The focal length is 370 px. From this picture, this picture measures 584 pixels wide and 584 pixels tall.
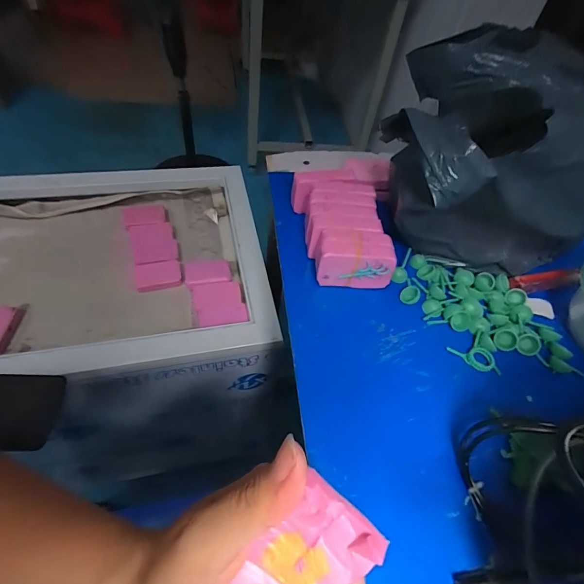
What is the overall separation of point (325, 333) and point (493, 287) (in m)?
0.186

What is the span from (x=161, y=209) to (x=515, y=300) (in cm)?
57.9

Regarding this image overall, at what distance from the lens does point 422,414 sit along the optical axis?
0.298 meters

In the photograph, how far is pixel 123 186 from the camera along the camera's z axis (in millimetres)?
673

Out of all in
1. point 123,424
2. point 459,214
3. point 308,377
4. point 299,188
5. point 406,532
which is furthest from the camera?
point 123,424

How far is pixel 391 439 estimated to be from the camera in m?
0.286

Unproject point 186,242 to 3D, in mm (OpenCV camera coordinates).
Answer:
(-189, -89, 660)

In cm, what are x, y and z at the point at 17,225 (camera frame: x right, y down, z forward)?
(-47.6, -11.6, 63.8)

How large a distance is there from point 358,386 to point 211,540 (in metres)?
0.187

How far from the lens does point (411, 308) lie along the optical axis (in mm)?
363

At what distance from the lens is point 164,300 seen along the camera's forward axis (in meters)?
0.569

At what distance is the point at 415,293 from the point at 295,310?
0.392ft

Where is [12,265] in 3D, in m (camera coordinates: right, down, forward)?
(-0.450, -0.043, 0.594)

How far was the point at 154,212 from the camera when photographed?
2.197 feet

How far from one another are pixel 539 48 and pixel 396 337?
1.035 ft

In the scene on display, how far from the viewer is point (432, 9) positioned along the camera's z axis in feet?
3.956

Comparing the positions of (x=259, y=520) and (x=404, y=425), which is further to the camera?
(x=404, y=425)

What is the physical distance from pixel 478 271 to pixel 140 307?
0.462m

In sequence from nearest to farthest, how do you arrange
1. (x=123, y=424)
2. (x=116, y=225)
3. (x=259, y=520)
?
1. (x=259, y=520)
2. (x=123, y=424)
3. (x=116, y=225)

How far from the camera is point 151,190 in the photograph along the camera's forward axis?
686 mm

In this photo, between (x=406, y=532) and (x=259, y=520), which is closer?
(x=259, y=520)

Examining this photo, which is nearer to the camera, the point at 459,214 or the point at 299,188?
the point at 459,214

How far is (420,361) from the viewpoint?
1.081 feet
